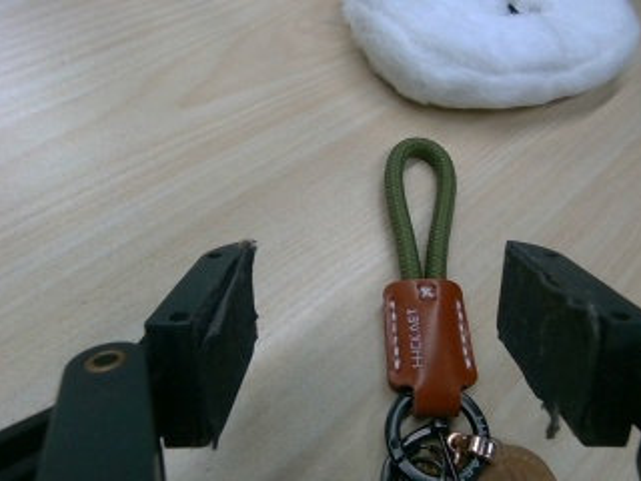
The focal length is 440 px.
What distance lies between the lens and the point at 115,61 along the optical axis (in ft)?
0.63

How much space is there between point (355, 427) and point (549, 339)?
0.06m

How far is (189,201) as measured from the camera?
0.509 ft

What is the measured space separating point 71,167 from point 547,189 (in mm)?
182

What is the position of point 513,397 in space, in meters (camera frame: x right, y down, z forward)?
(0.058, 0.047, 0.127)

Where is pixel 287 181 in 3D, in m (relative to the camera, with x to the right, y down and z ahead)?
(-0.012, -0.022, 0.164)

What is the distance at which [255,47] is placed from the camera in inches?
8.04

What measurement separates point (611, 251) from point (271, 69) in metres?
0.16

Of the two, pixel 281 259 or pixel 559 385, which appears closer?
pixel 559 385

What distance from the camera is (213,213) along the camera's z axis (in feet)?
0.50

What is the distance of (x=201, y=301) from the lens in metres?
0.07

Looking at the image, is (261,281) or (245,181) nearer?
(261,281)

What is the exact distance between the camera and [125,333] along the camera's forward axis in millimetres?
129

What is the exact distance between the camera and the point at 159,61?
0.634 ft

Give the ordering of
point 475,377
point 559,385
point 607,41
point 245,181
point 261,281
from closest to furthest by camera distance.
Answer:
point 559,385 → point 475,377 → point 261,281 → point 245,181 → point 607,41

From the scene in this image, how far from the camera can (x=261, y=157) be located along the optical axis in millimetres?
169

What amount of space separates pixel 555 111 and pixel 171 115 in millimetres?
172
